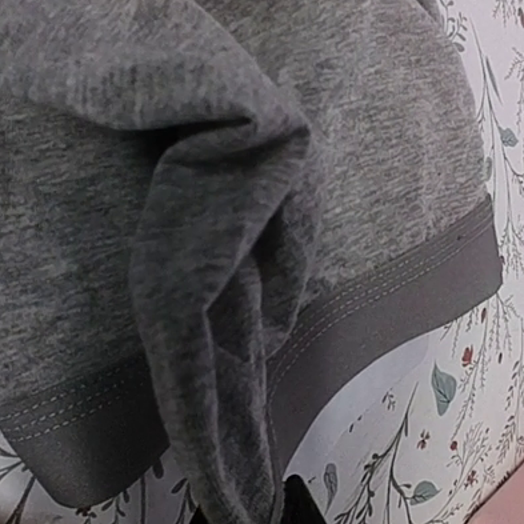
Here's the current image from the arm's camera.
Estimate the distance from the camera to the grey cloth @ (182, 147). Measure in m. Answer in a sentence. The grey cloth @ (182, 147) is at a depth of 0.083 meters.
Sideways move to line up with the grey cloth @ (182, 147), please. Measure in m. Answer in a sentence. The left/right gap between the gripper fingers and the grey cloth @ (182, 147) measures 0.014 meters left.
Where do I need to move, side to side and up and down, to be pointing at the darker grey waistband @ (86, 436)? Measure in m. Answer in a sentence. Aiming the tool tip at the darker grey waistband @ (86, 436) without moving forward requires 0.039 meters left and 0.010 meters up.
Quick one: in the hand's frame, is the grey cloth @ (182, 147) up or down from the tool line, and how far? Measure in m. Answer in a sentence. In the wrist view, the vertical jog that puts the tool tip in line with the grey cloth @ (182, 147) is 0.071 meters up.
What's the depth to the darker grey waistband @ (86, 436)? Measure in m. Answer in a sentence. The darker grey waistband @ (86, 436) lies at roughly 0.094 meters from the camera.
